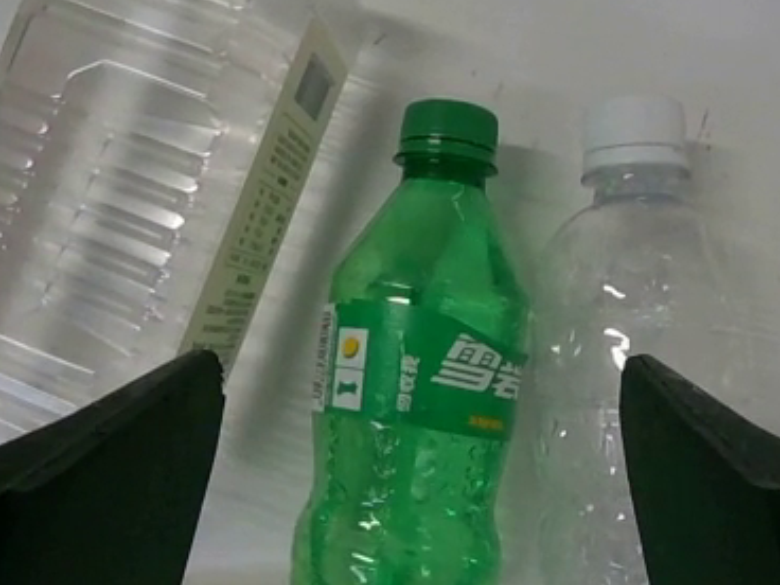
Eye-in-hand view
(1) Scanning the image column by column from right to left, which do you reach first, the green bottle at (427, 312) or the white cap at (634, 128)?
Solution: the white cap
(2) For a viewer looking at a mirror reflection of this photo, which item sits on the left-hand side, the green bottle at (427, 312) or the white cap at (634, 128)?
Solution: the white cap
